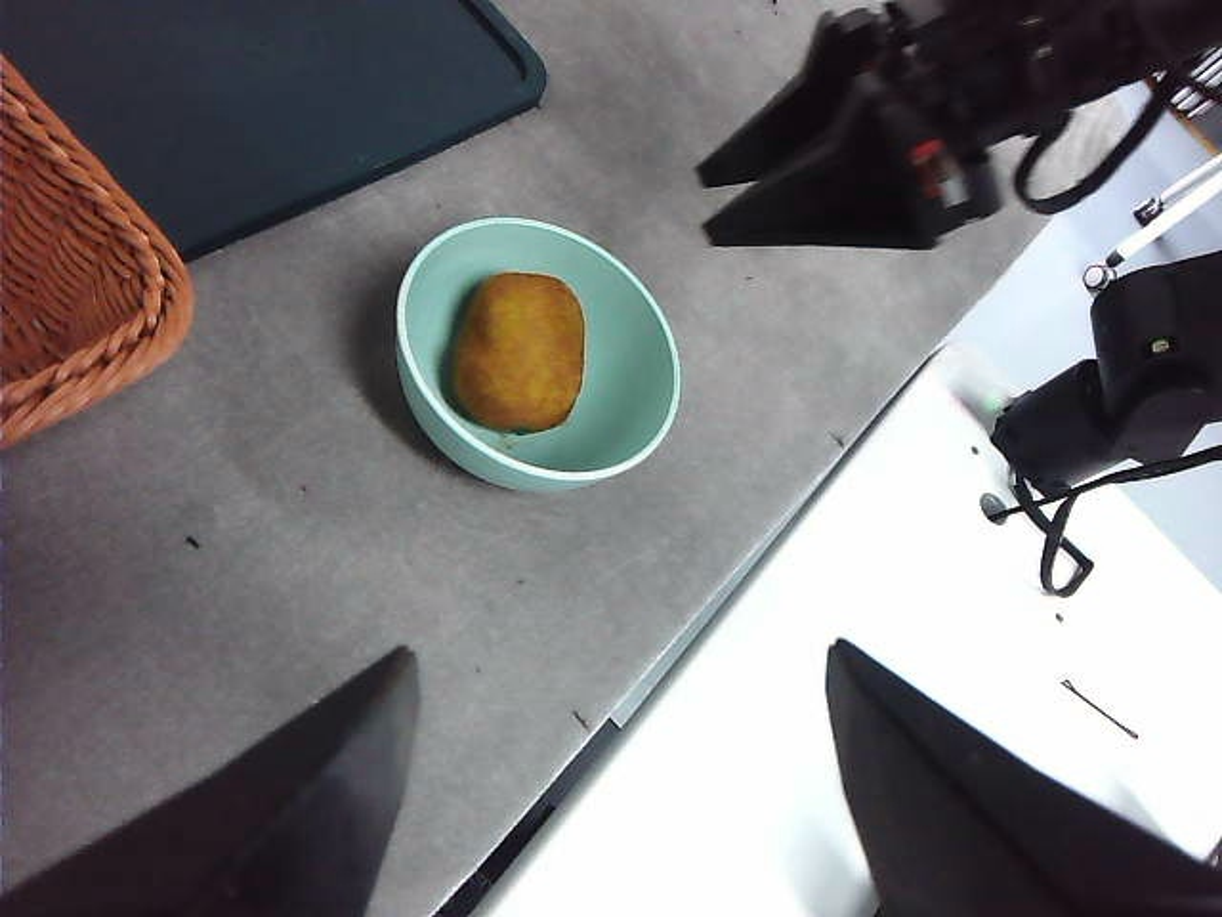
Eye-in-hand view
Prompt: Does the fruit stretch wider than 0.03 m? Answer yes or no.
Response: Yes.

